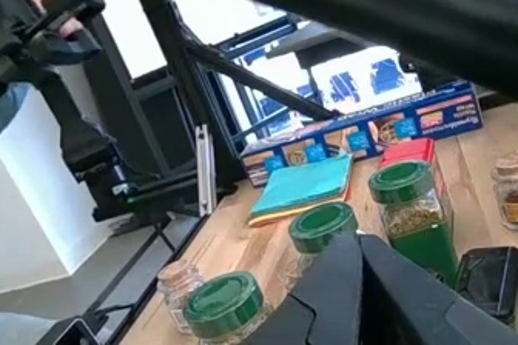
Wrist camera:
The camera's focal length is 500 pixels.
axial distance tip to the black box at (487, 281) (cm) ... 12.4
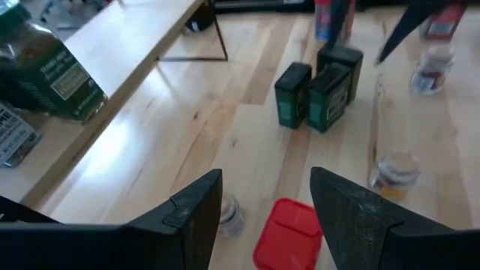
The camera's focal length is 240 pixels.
axial distance tip to the red tin at (289, 234) (cm) ... 6.8
